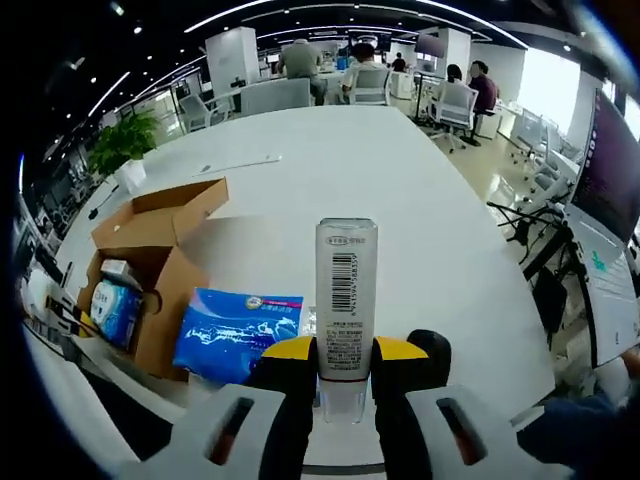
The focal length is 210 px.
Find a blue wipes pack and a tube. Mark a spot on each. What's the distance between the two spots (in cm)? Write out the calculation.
Blue wipes pack: pixel (230, 329), depth ≈ 16.4 cm
Tube: pixel (345, 240), depth ≈ 8.8 cm
Difference across the image ≈ 12.7 cm
Depth difference = 16.4 − 8.8 = 7.6 cm
Total distance = √(difference across the image² + depth difference²) = √(12.7² + 7.6²) = 14.8 cm
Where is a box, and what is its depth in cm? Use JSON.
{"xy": [163, 222], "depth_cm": 27.0}
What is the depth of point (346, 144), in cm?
53.5
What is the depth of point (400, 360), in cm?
7.8
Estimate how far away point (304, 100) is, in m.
1.022
